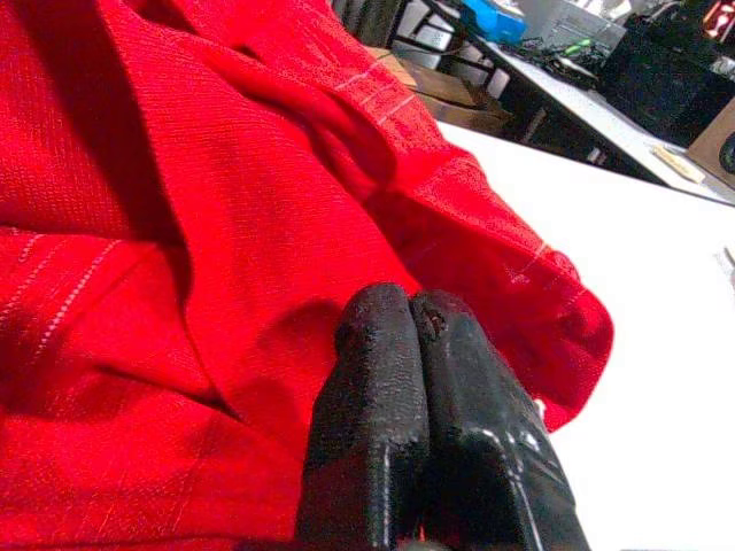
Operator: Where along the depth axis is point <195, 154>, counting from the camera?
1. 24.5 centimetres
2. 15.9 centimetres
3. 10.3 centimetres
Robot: 3
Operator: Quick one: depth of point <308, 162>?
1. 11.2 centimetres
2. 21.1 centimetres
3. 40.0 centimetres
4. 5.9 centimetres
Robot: 1
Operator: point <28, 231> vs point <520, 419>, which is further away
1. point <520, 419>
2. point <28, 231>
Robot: 2
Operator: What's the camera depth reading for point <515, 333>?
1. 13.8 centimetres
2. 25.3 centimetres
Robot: 1
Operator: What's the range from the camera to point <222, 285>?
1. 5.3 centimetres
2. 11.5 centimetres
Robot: 2
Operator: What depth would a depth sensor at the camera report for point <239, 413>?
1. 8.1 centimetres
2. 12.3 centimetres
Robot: 2
